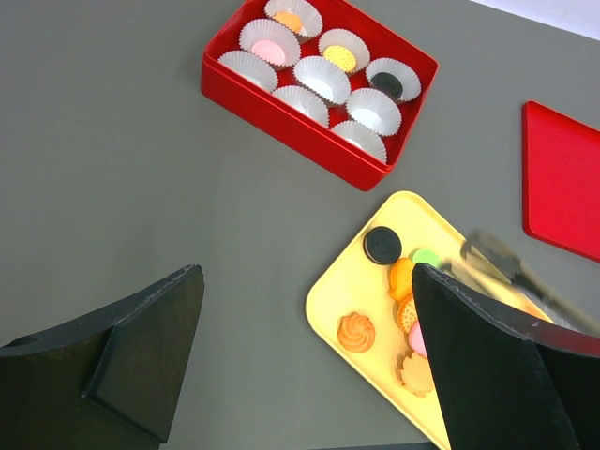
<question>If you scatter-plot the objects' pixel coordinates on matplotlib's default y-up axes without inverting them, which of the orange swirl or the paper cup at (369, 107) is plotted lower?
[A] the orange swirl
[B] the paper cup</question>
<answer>[B] the paper cup</answer>
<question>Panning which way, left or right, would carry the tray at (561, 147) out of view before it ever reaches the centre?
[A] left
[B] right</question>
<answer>[A] left</answer>
